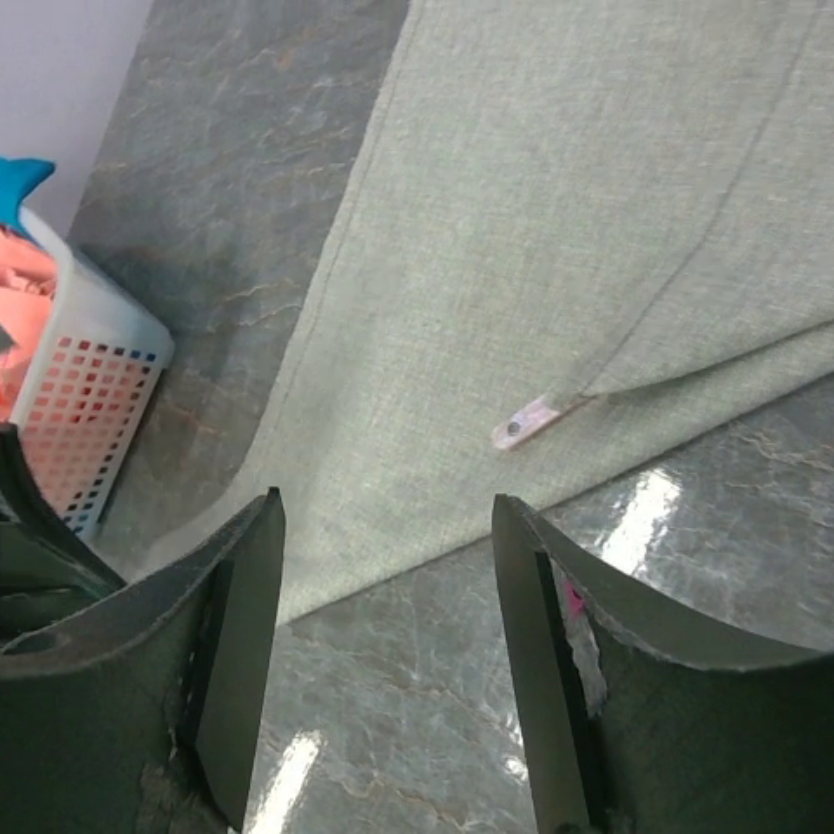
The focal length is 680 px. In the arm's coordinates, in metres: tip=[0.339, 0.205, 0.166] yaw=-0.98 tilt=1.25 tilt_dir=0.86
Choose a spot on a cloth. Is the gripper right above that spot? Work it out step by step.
Cloth: pixel (655, 212)
Where the gripper would land: (636, 556)
Offset right in the picture ≈ 0.026 m
Offset up in the picture ≈ 0.138 m
Picture right, in the arm's axes = (cos(yaw), sin(yaw)) = (cos(-0.98), sin(-0.98)) = (0.557, -0.830)
Picture up, in the arm's axes = (-sin(yaw), cos(yaw)) = (0.830, 0.557)
Move = offset right × picture right + offset up × picture up = 0.026 × (0.557, -0.830) + 0.138 × (0.830, 0.557) = (0.129, 0.055) m
Goal = tip + move = (0.339, 0.205) + (0.129, 0.055) = (0.468, 0.260) m
Length of the move = √(0.129² + 0.055²) = 0.140 m
Lined up (within 0.02 m)? 0.140 ≥ 0.02, so no
